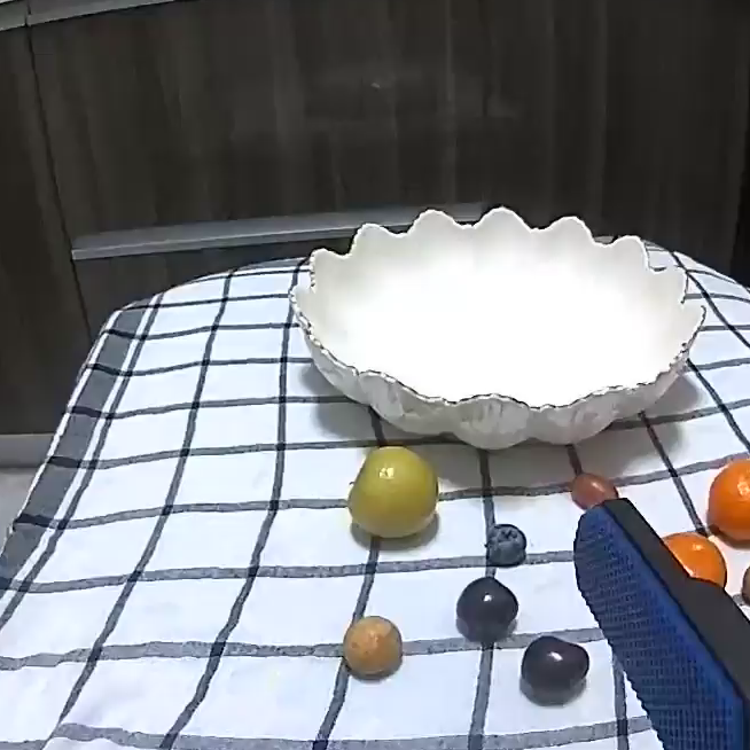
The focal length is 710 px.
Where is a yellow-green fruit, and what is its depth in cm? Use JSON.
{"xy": [397, 487], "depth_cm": 34.1}
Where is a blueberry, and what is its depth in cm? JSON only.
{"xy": [506, 551], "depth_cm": 32.6}
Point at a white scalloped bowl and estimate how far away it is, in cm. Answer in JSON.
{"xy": [499, 333], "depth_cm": 53.5}
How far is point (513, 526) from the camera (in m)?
0.34
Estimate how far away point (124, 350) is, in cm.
56.0
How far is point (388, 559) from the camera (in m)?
0.34
